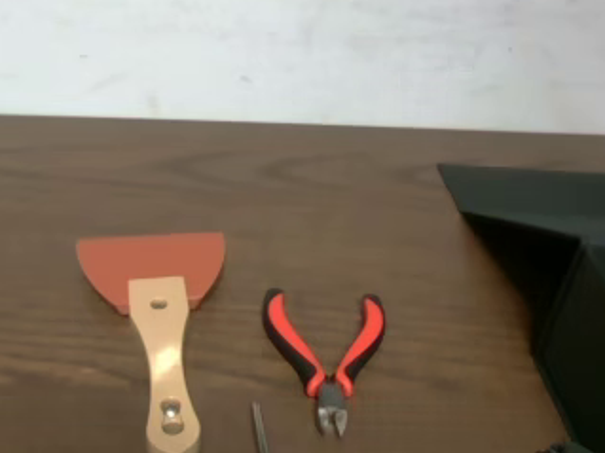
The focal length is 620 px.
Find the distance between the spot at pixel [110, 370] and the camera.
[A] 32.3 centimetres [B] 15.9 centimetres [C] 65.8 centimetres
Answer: A
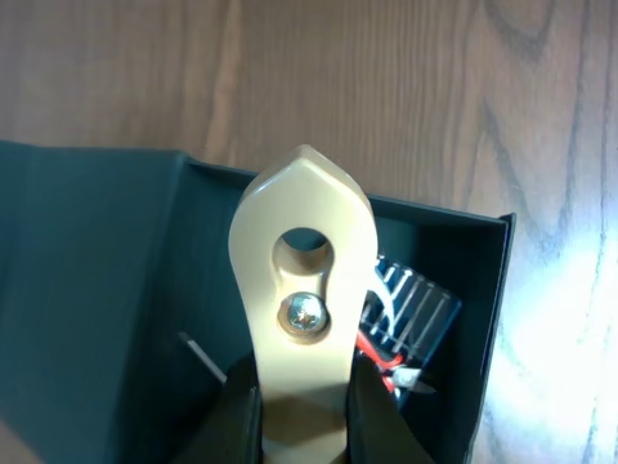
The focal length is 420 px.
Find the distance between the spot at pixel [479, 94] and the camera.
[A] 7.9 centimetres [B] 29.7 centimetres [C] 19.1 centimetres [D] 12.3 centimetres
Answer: B
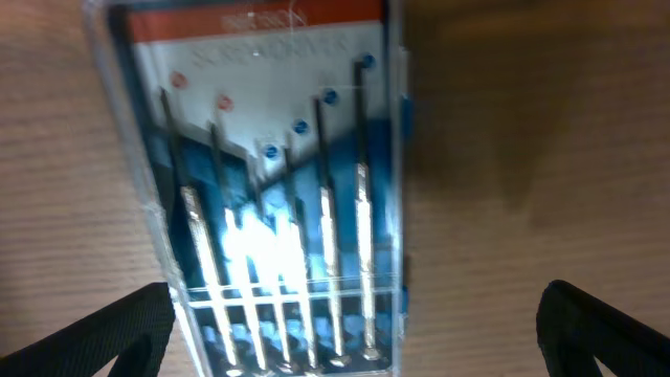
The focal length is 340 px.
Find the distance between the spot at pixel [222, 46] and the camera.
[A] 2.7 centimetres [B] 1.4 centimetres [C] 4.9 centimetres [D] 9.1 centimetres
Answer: D
